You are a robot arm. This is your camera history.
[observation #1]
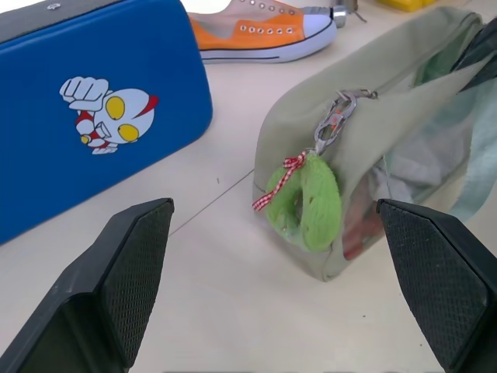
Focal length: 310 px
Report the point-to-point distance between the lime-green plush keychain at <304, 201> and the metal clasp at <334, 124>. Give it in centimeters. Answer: 4.6 cm
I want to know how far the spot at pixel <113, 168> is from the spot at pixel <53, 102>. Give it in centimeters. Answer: ~10.3 cm
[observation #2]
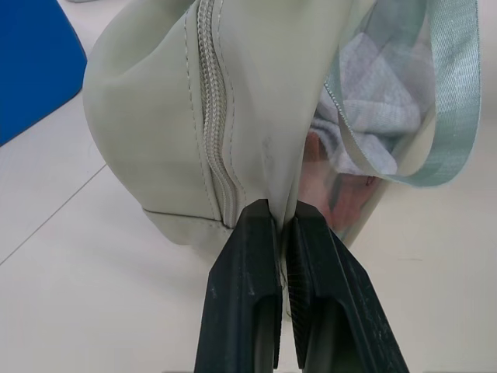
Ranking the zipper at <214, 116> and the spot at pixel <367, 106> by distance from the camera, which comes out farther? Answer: Farther: the spot at pixel <367, 106>
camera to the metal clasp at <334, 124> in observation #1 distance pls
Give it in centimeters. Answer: 17.1 cm or so.
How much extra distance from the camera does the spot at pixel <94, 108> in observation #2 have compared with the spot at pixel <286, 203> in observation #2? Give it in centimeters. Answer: 2.2 cm more distance.
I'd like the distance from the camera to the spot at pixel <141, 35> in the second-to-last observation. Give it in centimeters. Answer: Somewhere near 30.5 cm.
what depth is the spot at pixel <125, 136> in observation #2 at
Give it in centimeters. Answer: Roughly 10.9 cm from the viewpoint.
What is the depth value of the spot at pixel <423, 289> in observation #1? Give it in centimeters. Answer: 7.7 cm from the camera.
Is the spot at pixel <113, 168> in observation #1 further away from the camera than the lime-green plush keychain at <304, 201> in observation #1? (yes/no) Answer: yes
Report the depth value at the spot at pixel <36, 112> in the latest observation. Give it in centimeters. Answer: 29.8 cm, roughly.
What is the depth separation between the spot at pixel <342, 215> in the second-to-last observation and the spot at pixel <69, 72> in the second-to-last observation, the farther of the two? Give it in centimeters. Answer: by 11.0 cm
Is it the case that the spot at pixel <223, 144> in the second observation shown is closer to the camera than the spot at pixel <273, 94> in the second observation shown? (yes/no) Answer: no
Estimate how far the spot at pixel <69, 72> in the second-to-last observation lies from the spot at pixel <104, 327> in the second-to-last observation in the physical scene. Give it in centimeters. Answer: That's roughly 29.8 cm.
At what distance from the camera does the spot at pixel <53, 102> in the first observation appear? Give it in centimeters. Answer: It's roughly 29.3 cm from the lens.
